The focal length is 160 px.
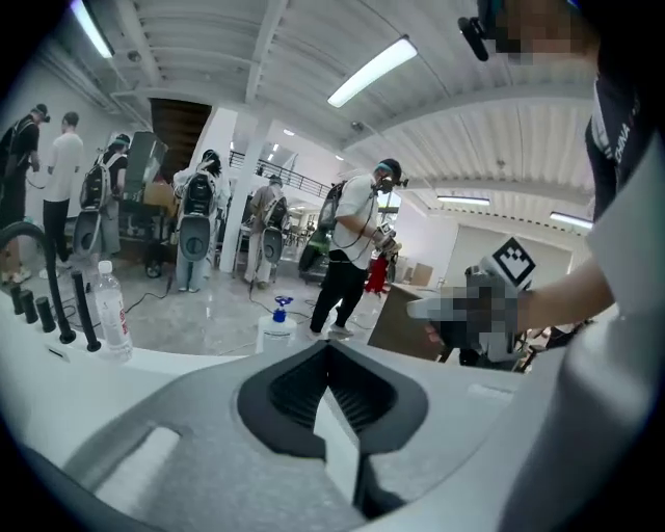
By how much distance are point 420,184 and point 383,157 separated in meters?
1.128

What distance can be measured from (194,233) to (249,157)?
5.079ft

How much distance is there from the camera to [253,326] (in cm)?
132.5

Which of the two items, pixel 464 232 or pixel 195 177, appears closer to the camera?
pixel 195 177

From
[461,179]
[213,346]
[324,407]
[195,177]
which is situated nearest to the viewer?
[324,407]

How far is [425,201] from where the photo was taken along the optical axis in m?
4.171

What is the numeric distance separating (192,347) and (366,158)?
158.51 inches

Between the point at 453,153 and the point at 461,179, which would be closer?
the point at 453,153

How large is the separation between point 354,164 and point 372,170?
45.4 cm

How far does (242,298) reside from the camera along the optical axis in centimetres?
173.4

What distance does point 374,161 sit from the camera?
309.0 centimetres

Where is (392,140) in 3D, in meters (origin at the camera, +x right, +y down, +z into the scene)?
(1.072, -2.155, 2.224)

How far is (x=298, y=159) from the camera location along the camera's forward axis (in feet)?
24.268

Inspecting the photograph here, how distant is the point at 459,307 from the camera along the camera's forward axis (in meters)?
0.172

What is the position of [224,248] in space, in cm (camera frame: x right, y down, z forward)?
(-165.7, -23.9, 218.9)

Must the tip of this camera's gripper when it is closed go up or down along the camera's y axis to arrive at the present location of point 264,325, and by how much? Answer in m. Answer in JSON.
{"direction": "down", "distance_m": 0.096}

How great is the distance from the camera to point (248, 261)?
6.849 feet

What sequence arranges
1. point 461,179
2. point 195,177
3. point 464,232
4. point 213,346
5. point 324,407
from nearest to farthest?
point 324,407 < point 213,346 < point 195,177 < point 461,179 < point 464,232

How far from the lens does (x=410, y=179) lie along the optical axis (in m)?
3.321

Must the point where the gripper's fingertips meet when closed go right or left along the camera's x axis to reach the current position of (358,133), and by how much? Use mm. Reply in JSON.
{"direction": "right", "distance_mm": 485}

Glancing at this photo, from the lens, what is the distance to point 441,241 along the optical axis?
430.3 centimetres

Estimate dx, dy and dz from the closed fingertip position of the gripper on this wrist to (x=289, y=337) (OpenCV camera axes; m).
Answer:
(-0.113, 0.134, 0.263)

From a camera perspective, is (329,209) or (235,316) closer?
(329,209)

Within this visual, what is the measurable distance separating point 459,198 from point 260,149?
151.52 inches

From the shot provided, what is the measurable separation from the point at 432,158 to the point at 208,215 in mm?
3550

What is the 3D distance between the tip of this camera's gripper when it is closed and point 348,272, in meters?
1.073

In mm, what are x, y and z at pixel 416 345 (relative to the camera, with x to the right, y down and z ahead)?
(524, 501, 832)
